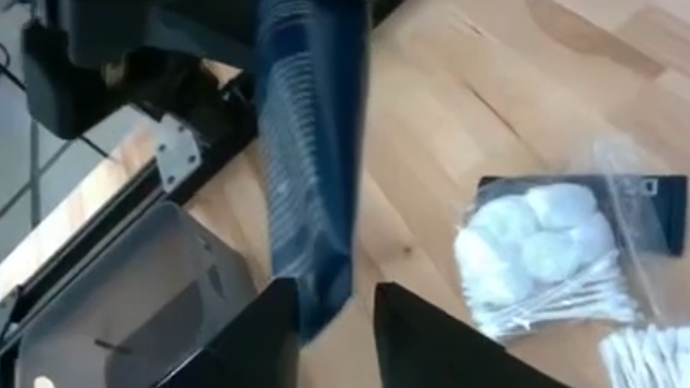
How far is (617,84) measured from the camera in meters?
0.356

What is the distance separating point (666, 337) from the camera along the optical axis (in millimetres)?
265

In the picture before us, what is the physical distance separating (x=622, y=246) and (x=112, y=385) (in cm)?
41.3

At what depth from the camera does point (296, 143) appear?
111mm

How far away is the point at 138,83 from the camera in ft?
0.721

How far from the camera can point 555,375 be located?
29.7cm

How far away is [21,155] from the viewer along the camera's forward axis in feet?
9.901

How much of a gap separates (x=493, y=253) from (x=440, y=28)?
0.734ft

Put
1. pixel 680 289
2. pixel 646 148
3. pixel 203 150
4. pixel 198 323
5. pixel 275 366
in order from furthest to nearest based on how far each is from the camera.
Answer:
pixel 203 150 > pixel 198 323 > pixel 646 148 > pixel 680 289 > pixel 275 366

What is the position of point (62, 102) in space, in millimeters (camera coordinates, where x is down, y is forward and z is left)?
(-32, 182, 97)

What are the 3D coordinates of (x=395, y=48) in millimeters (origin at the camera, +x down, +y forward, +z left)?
(-122, 479, -41)

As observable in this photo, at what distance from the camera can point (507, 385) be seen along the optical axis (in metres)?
0.067

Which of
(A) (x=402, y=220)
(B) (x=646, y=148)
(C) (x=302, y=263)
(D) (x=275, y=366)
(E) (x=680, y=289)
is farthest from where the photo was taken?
(A) (x=402, y=220)

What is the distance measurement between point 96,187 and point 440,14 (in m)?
0.434

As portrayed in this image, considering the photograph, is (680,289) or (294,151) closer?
(294,151)

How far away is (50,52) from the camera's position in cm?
17.5

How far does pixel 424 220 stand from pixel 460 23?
17.0 centimetres

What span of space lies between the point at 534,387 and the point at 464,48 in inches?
15.66

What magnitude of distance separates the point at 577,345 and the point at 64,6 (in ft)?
0.922

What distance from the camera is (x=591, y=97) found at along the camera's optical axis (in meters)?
0.361

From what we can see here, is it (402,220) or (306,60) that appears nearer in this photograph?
(306,60)

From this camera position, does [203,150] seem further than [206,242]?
Yes

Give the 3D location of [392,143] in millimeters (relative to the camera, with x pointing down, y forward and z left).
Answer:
(-38, 432, -34)
